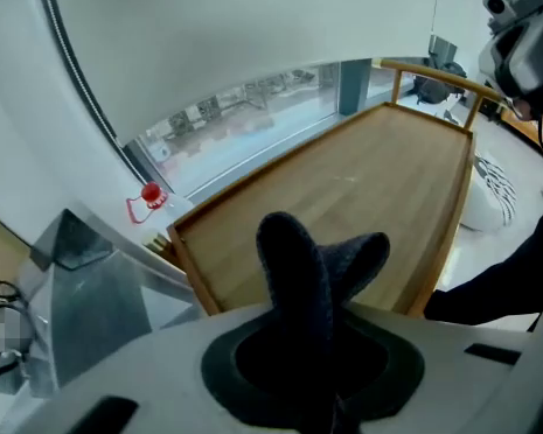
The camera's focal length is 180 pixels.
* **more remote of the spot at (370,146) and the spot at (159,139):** the spot at (159,139)
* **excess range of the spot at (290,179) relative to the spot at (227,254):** 6cm
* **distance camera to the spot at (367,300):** 16cm
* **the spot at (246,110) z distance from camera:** 61cm
